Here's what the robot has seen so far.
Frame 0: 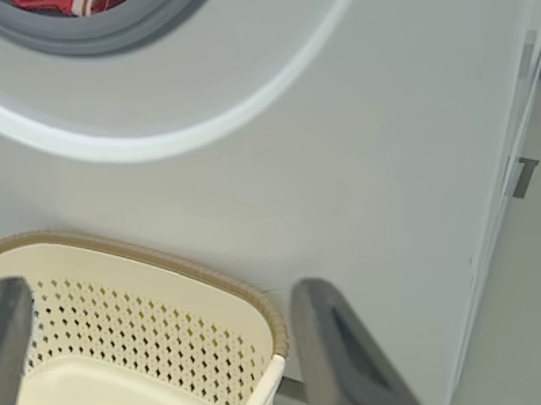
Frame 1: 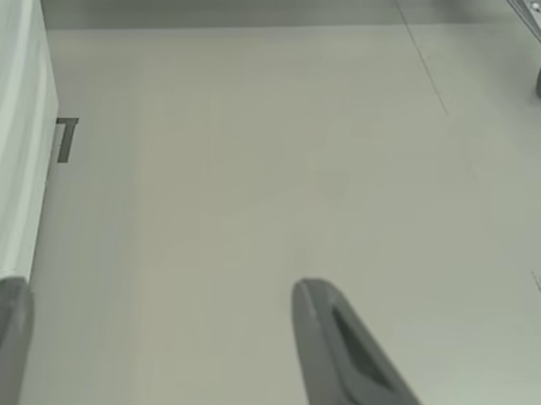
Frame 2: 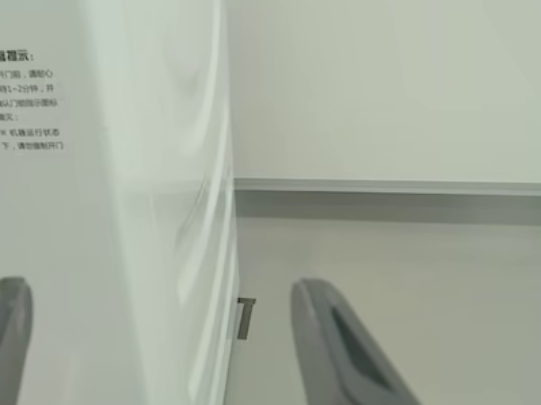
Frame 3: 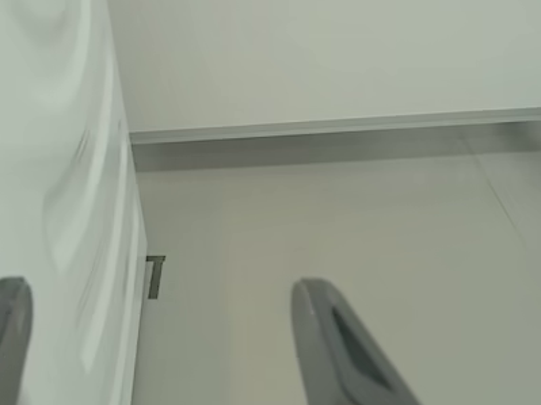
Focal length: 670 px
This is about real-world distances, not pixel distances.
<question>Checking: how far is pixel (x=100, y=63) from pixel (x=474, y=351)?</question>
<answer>475 mm</answer>
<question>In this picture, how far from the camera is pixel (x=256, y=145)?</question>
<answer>1093 mm</answer>
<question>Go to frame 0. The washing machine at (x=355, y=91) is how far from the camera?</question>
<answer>400 mm</answer>
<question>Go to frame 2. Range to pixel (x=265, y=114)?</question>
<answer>948 mm</answer>
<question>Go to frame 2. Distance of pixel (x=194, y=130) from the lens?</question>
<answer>522 mm</answer>
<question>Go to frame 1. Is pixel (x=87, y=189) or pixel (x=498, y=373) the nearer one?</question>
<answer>pixel (x=498, y=373)</answer>
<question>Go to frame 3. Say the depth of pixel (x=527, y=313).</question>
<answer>761 mm</answer>
